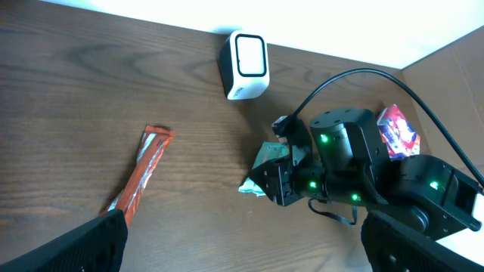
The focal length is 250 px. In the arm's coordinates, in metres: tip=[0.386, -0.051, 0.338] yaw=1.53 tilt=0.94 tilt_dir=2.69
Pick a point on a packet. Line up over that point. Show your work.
Packet: at (270, 152)
Going straight down, the gripper lands at: (134, 229)
Offset right in the image ≈ 0.221 m
Offset up in the image ≈ 0.148 m
Image right, in the arm's axes = (cos(yaw), sin(yaw)) = (cos(1.53), sin(1.53)) = (0.041, 0.999)
Image up, in the arm's axes = (-sin(yaw), cos(yaw)) = (-0.999, 0.041)
Move = offset right * image right + offset up * image up = 0.221 * (0.041, 0.999) + 0.148 * (-0.999, 0.041) = (-0.139, 0.227) m
Goal = tip + move = (0.386, -0.051) + (-0.139, 0.227) = (0.247, 0.176) m
Length of the move = sqrt((-0.139)^2 + 0.227^2) = 0.266 m
Lined up before moving (within 0.02 m)? 0.266 >= 0.02, so no
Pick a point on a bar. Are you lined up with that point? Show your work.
Bar: at (140, 177)
Going straight down, the gripper lands at: (134, 229)
Offset right in the image ≈ -0.009 m, after correcting for the viewing angle (in raw pixels, the point is right of the landing spot)
Offset up in the image ≈ 0.072 m
Image right, in the arm's axes = (cos(yaw), sin(yaw)) = (cos(1.53), sin(1.53)) = (0.041, 0.999)
Image up, in the arm's axes = (-sin(yaw), cos(yaw)) = (-0.999, 0.041)
Move = offset right * image right + offset up * image up = -0.009 * (0.041, 0.999) + 0.072 * (-0.999, 0.041) = (-0.072, -0.006) m
Goal = tip + move = (0.386, -0.051) + (-0.072, -0.006) = (0.314, -0.057) m
Length of the move = sqrt((-0.072)^2 + (-0.006)^2) = 0.072 m
Lined up (within 0.02 m)? 0.072 >= 0.02, so no
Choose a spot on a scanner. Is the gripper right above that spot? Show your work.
Scanner: at (247, 56)
Going straight down, the gripper lands at: (134, 229)
Offset right in the image ≈ 0.147 m
Offset up in the image ≈ 0.326 m
Image right, in the arm's axes = (cos(yaw), sin(yaw)) = (cos(1.53), sin(1.53)) = (0.041, 0.999)
Image up, in the arm's axes = (-sin(yaw), cos(yaw)) = (-0.999, 0.041)
Move = offset right * image right + offset up * image up = 0.147 * (0.041, 0.999) + 0.326 * (-0.999, 0.041) = (-0.320, 0.160) m
Goal = tip + move = (0.386, -0.051) + (-0.320, 0.160) = (0.066, 0.109) m
Length of the move = sqrt((-0.320)^2 + 0.160^2) = 0.358 m
Lined up (within 0.02 m)? 0.358 >= 0.02, so no
